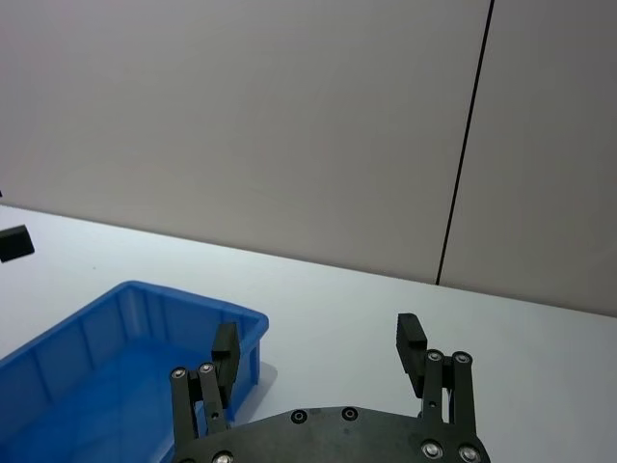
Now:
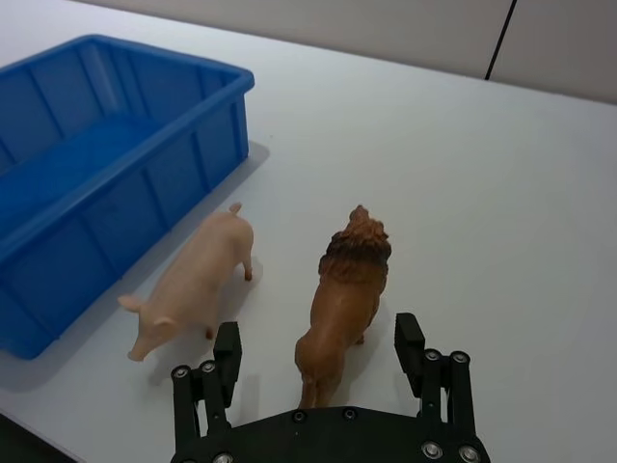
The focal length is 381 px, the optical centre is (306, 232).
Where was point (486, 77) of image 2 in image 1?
[436, 282]
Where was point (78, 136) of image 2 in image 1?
[106, 366]
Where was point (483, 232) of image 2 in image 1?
hidden
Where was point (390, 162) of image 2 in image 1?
[378, 374]
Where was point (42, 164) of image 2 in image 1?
[76, 401]
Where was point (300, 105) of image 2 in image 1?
[294, 320]
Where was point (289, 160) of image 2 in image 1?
[295, 379]
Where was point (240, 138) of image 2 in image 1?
[256, 367]
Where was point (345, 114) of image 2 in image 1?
[333, 326]
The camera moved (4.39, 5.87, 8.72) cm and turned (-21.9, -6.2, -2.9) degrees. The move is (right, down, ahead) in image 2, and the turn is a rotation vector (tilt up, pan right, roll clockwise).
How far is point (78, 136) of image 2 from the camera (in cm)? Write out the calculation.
In image 1: (106, 366)
Lens distortion: small
With the camera's turn undone = (106, 366) rotated by (21.9, 6.2, 2.9) degrees = (162, 204)
Disparity in x = 162 - 78 = 84 px
Pixels from centre = 162 - 306 = -144 px
Depth = (focal length · move right - pixels from centre · move ahead) / disparity = (381 · 4.39 - (-144) · 8.72) / 84 = (1672.59 - (-1255.68)) / 84 = 2928.27 / 84 = 34.9 cm
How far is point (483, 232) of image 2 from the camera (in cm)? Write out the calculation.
In image 1: hidden, so can't triangulate
Depth by eye ≈ 27.4 cm
